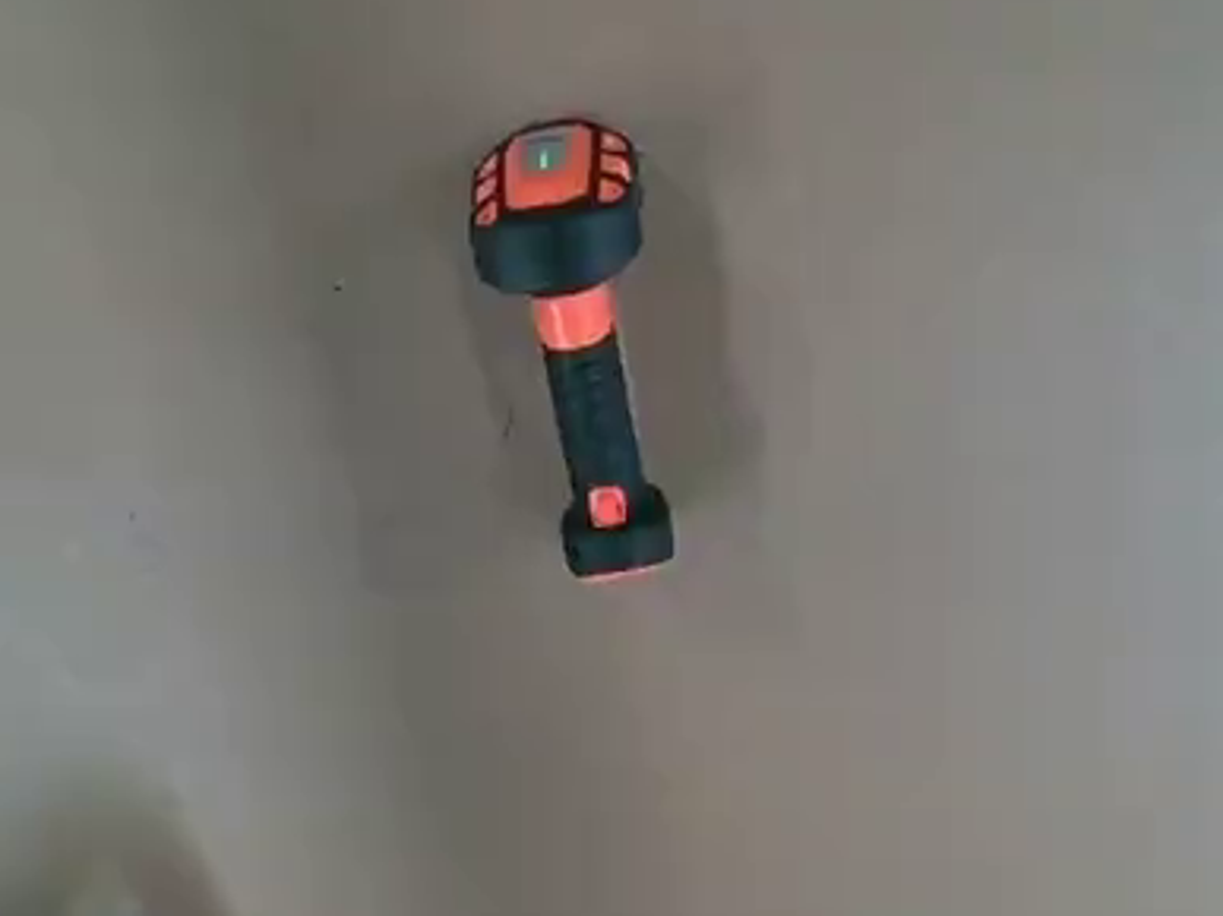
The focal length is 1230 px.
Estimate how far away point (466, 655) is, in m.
0.61
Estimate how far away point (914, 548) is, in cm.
58.3
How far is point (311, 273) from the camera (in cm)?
56.7
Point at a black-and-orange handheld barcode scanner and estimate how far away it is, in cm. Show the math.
Pixel: (557, 187)
Edge pixels: (547, 123), (589, 576)
Apparent size = √((589 − 547)² + (576 − 123)²) = 455 px
True size ≈ 19.4 cm
Distance from the camera = focal length × true size ÷ apparent size = 1230 × 19.4 ÷ 455 = 52.4 cm
